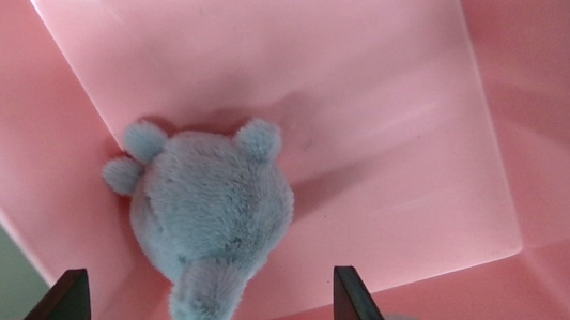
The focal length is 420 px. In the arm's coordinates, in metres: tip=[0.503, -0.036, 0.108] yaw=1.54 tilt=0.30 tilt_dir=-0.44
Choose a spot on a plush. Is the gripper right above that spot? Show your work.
Plush: at (210, 212)
Going straight down, the gripper lands at: (227, 208)
Offset right in the image ≈ -0.009 m
Offset up in the image ≈ -0.002 m
Image right, in the arm's axes = (cos(yaw), sin(yaw)) = (cos(1.54), sin(1.54)) = (0.031, 1.000)
Image up, in the arm's axes = (-sin(yaw), cos(yaw)) = (-1.000, 0.031)
Move = offset right × image right + offset up × image up = -0.009 × (0.031, 1.000) + (-0.002) × (-1.000, 0.031) = (0.002, -0.009) m
Goal = tip + move = (0.503, -0.036) + (0.002, -0.009) = (0.505, -0.045) m
Length of the move = √(0.002² + (-0.009)²) = 0.009 m
Lined up (within 0.02 m)? 0.009 < 0.02, so yes
